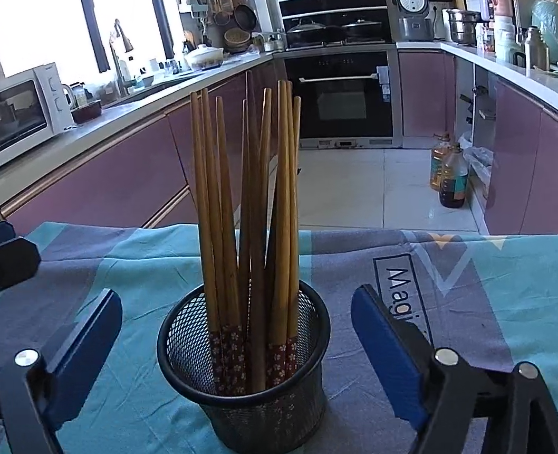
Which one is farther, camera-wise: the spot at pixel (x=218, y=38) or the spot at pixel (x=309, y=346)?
The spot at pixel (x=218, y=38)
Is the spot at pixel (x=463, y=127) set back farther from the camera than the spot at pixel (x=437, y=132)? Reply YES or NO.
NO
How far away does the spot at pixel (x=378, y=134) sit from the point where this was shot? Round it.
7 feet
